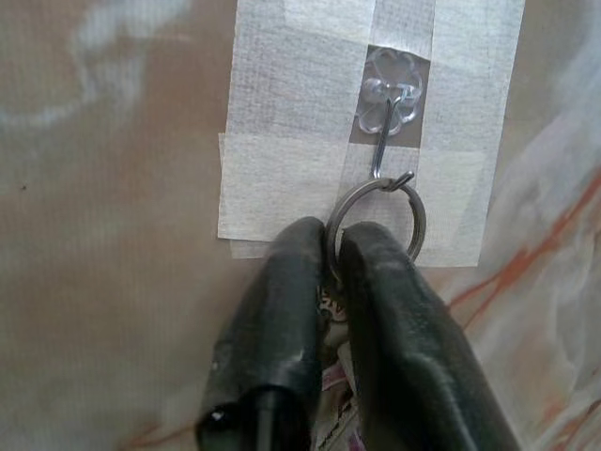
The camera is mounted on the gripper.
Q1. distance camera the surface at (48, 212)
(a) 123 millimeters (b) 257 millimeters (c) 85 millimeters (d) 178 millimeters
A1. c

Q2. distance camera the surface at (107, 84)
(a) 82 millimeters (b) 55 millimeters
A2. a

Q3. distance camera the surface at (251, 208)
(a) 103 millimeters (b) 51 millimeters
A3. a

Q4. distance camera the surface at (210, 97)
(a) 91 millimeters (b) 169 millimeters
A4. a

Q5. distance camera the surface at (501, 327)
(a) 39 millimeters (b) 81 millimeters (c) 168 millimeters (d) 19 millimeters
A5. c

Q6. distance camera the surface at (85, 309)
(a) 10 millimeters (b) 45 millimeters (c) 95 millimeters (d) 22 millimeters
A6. c

